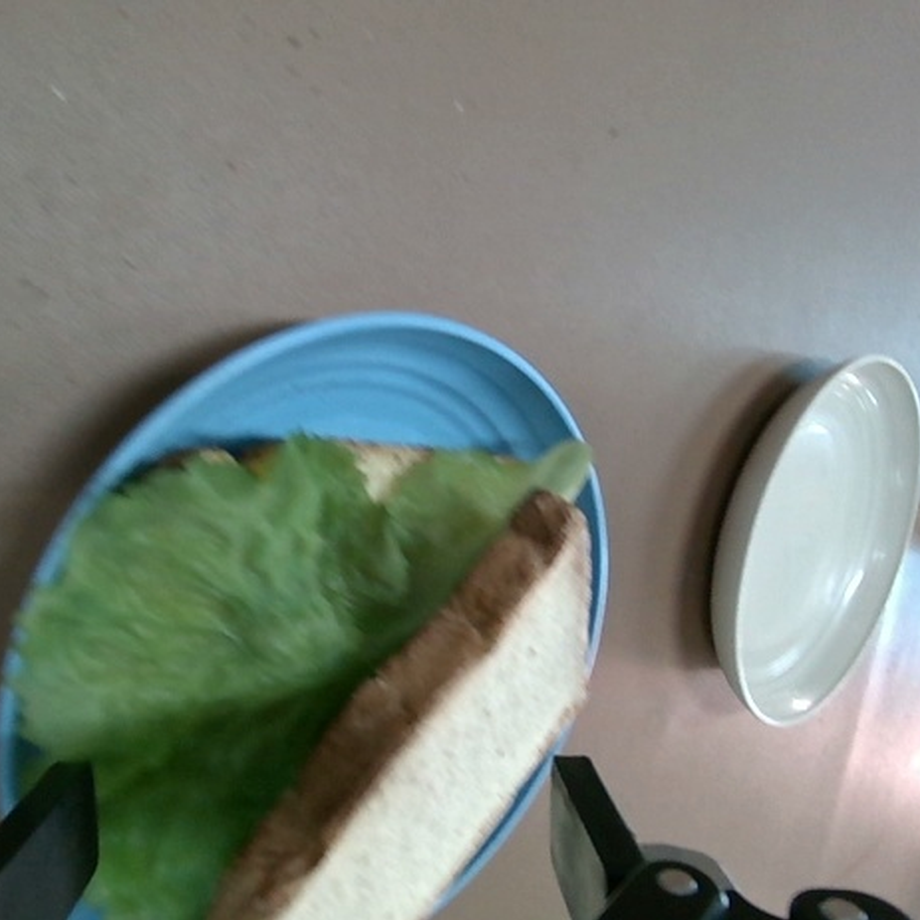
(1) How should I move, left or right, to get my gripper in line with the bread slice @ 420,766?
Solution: right
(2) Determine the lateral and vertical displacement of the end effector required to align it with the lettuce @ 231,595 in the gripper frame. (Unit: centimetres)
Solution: left 2.2 and up 3.6
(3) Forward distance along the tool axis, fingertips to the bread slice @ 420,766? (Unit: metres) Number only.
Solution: 0.008
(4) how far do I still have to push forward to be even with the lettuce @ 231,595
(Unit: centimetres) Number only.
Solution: 1.3
